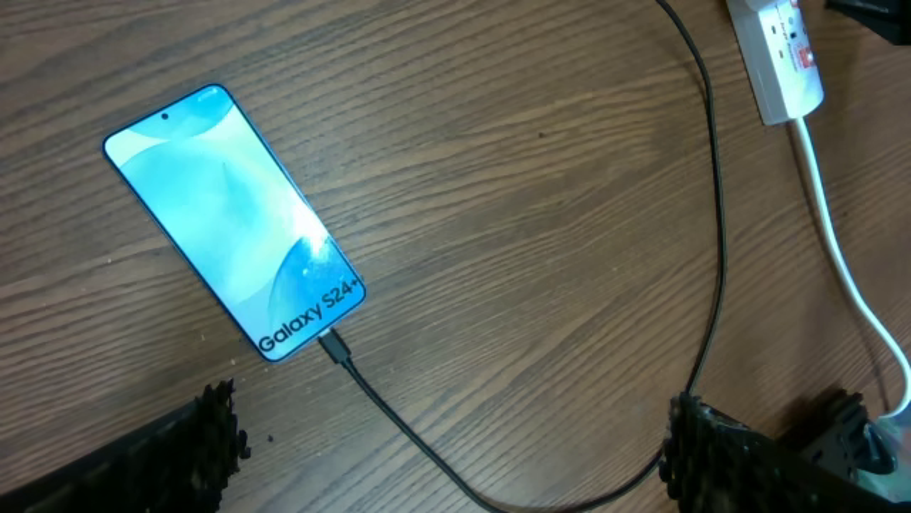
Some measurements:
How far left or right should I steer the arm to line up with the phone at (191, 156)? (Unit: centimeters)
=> left by 15.2 cm
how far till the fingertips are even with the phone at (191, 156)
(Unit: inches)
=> approx. 7.5 in
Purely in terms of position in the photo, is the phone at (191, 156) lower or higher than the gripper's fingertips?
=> higher
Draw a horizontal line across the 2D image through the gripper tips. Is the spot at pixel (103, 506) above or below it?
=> below
